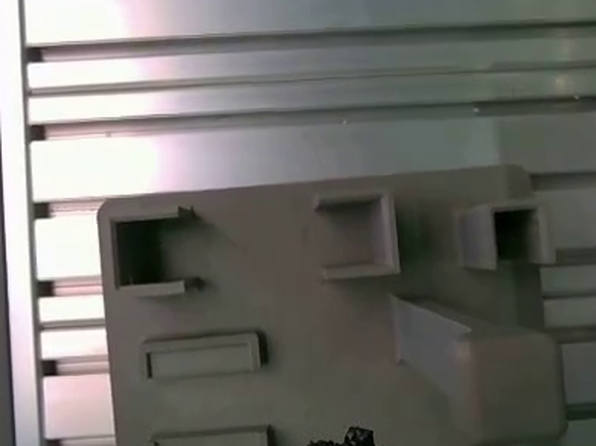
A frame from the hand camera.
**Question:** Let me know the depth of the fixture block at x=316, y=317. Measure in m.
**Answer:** Roughly 0.297 m.

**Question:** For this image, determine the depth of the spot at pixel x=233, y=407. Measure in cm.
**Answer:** Roughly 29.5 cm.

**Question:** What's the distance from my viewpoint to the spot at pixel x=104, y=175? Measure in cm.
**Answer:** Roughly 30.5 cm.

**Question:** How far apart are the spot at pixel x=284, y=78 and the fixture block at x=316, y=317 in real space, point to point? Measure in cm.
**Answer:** Roughly 12.2 cm.

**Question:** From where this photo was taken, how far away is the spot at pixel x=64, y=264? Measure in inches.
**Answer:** Roughly 11.9 in.

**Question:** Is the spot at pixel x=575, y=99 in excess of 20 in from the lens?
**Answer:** No.

